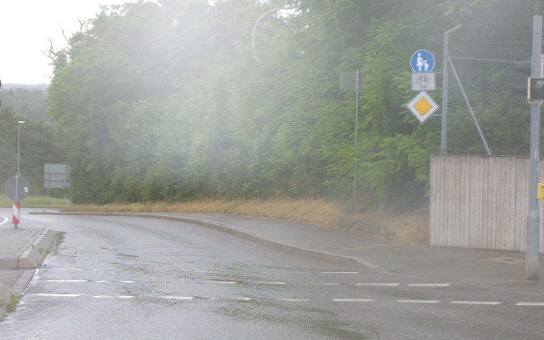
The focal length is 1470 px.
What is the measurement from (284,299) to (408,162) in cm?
1302

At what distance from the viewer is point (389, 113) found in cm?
3039

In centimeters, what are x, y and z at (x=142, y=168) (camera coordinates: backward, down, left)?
(-7559, -5, 665)

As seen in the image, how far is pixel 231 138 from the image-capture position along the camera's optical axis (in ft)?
191

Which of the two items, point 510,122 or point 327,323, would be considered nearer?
point 327,323

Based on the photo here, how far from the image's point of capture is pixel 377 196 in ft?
111

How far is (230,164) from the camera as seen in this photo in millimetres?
56788

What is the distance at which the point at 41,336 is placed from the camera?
14.1 metres

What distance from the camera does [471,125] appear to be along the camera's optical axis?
25.2 metres

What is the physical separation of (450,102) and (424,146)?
2911mm

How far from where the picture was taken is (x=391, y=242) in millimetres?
25846

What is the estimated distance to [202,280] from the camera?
19214 millimetres

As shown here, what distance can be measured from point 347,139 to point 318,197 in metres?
5.25

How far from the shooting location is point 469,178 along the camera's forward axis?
23.7 meters

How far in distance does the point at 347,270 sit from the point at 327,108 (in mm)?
20789

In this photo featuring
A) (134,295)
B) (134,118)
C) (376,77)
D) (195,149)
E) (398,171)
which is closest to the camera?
(134,295)

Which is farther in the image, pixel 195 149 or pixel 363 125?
pixel 195 149

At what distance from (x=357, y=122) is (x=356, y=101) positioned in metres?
1.08

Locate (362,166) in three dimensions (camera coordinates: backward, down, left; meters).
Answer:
(-34.09, -0.08, -2.09)

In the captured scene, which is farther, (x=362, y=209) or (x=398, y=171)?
(x=362, y=209)

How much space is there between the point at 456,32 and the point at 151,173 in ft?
147

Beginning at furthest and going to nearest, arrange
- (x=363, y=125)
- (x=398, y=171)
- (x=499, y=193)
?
(x=363, y=125) → (x=398, y=171) → (x=499, y=193)

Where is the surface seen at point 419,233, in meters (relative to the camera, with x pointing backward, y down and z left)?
(-26.69, 1.14, -2.68)
